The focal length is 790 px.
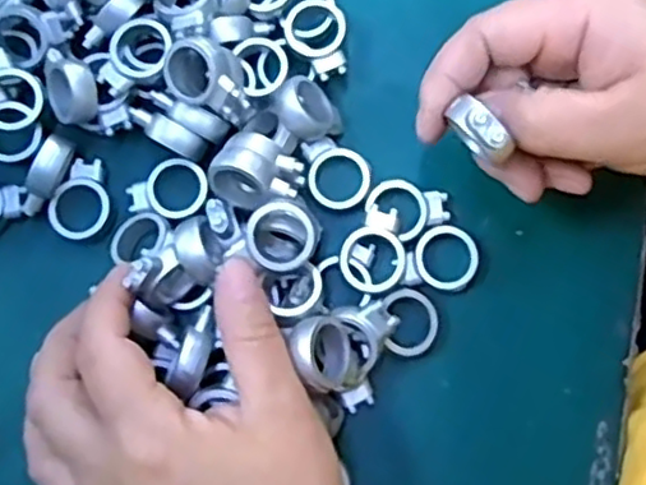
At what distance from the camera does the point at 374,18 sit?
34.3 cm

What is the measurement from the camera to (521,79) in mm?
271

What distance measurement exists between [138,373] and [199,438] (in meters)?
0.031

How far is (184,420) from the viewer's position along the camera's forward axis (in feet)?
0.894

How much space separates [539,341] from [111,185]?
0.620ft

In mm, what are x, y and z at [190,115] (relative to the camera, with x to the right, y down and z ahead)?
(-54, -52, 322)

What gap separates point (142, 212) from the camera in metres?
0.334

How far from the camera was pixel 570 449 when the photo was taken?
12.68 inches

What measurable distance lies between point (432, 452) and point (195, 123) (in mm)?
162

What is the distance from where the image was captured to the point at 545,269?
13.01 inches

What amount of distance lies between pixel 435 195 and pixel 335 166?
0.144 ft

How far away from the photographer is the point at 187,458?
267 millimetres

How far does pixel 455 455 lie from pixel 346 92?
15.5 centimetres

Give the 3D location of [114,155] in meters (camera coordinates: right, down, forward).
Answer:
(-0.089, -0.038, 0.340)

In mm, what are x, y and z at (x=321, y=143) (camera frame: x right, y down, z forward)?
(-1, -42, 334)

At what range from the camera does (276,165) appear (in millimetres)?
310

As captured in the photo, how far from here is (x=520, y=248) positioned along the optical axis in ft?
1.089

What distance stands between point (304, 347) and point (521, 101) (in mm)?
115
